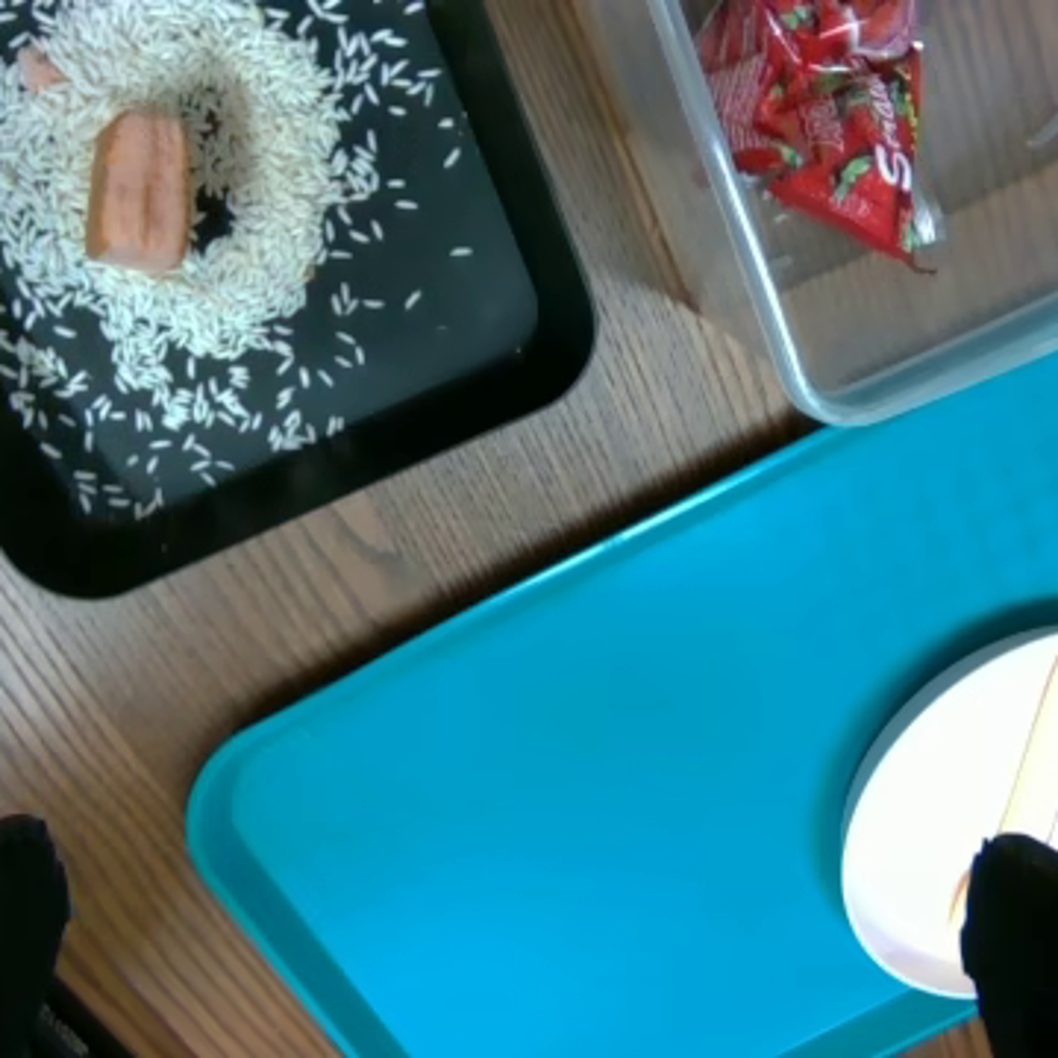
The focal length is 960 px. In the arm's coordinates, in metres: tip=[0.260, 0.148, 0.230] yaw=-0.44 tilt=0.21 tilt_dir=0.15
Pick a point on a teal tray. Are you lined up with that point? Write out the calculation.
Teal tray: at (518, 836)
Spot straight below the gripper: (393, 397)
Offset right in the picture ≈ 0.045 m
Offset up in the picture ≈ -0.179 m
Picture right, in the arm's axes = (cos(yaw), sin(yaw)) = (cos(-0.44), sin(-0.44)) = (0.905, -0.426)
Picture up, in the arm's axes = (-sin(yaw), cos(yaw)) = (0.426, 0.905)
Move = offset right × picture right + offset up × picture up = 0.045 × (0.905, -0.426) + (-0.179) × (0.426, 0.905) = (-0.036, -0.181) m
Target = tip + move = (0.260, 0.148) + (-0.036, -0.181) = (0.224, -0.033) m
Distance to move = √((-0.036)² + (-0.181)²) = 0.185 m
Lined up (within 0.02 m)? 0.185 ≥ 0.02, so no
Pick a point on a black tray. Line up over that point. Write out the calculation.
Black tray: at (439, 392)
Spot straight below the gripper: (393, 397)
Offset right in the picture ≈ 0.015 m
Offset up in the picture ≈ 0.001 m
Picture right, in the arm's axes = (cos(yaw), sin(yaw)) = (cos(-0.44), sin(-0.44)) = (0.905, -0.426)
Picture up, in the arm's axes = (-sin(yaw), cos(yaw)) = (0.426, 0.905)
Move = offset right × picture right + offset up × picture up = 0.015 × (0.905, -0.426) + 0.001 × (0.426, 0.905) = (0.014, -0.005) m
Target = tip + move = (0.260, 0.148) + (0.014, -0.005) = (0.274, 0.143) m
Distance to move = √(0.014² + (-0.005)²) = 0.015 m
Lined up to begin with (within 0.02 m)? 0.015 < 0.02, so yes
